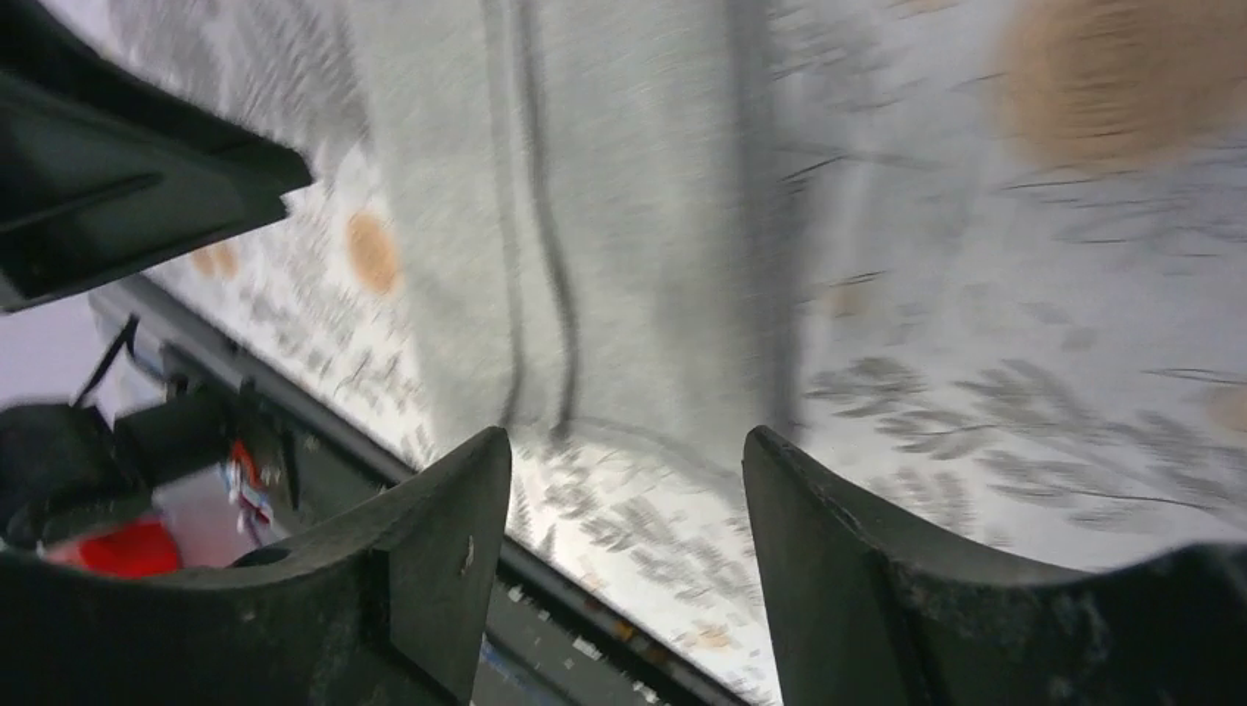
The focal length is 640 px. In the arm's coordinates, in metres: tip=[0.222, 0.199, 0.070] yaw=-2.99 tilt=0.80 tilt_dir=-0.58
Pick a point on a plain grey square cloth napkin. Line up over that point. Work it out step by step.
Plain grey square cloth napkin: at (574, 111)
Going straight down, the gripper lands at: (757, 355)
Gap right in the image: about -0.070 m
Gap up in the image: about 0.071 m
Image right, in the arm's axes = (cos(yaw), sin(yaw)) = (cos(-2.99), sin(-2.99)) = (-0.989, -0.151)
Image up, in the arm's axes = (-sin(yaw), cos(yaw)) = (0.151, -0.989)
Move = gap right * image right + gap up * image up = -0.070 * (-0.989, -0.151) + 0.071 * (0.151, -0.989) = (0.080, -0.060) m
Goal = tip + move = (0.222, 0.199) + (0.080, -0.060) = (0.302, 0.139) m
Distance to move = sqrt(0.080^2 + (-0.060)^2) = 0.100 m
Already lined up (within 0.02 m)? 0.100 >= 0.02, so no
